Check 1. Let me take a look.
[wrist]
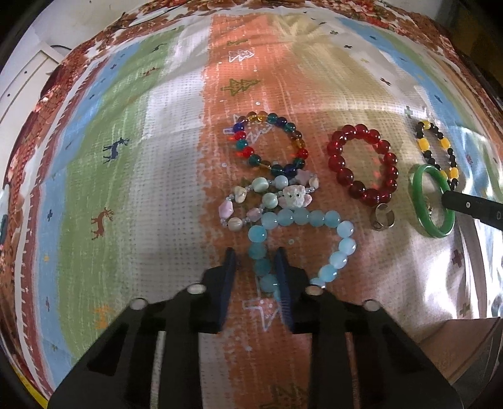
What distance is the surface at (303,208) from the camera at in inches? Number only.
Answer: 5.1
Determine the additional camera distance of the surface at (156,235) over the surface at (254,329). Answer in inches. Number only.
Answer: 0.9
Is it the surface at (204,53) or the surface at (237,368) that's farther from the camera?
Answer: surface at (204,53)
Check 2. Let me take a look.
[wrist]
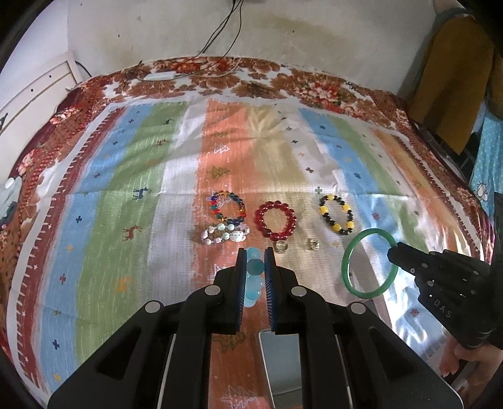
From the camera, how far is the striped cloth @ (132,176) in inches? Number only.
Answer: 12.6
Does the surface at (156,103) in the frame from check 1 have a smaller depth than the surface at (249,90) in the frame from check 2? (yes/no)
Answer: yes
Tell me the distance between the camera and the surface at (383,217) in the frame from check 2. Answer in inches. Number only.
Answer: 14.5
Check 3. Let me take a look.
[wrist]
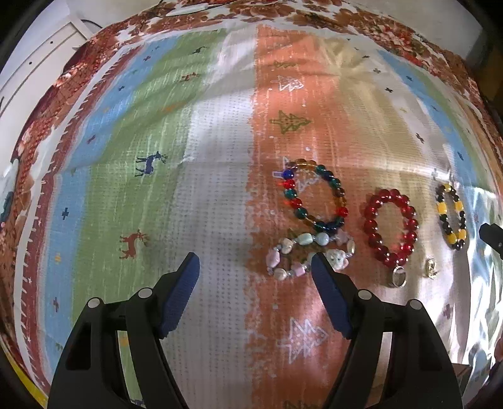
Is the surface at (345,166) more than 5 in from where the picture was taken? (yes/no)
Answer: yes
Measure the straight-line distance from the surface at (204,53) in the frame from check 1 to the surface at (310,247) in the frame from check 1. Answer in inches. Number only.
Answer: 11.6
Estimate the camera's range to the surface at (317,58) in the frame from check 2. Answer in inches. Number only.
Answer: 30.0
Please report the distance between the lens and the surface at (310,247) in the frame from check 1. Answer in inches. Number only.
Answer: 4.8
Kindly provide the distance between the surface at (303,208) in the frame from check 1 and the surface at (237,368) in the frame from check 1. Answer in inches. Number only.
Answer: 4.7
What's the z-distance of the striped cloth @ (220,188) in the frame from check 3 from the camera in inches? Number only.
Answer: 6.3
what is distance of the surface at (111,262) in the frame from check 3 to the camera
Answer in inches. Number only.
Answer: 5.3
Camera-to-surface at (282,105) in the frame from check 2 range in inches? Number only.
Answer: 23.7
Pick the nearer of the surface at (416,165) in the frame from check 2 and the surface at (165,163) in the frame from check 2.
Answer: surface at (165,163) in the frame from check 2
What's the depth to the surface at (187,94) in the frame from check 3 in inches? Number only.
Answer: 8.2
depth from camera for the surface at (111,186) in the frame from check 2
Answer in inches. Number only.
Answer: 11.7
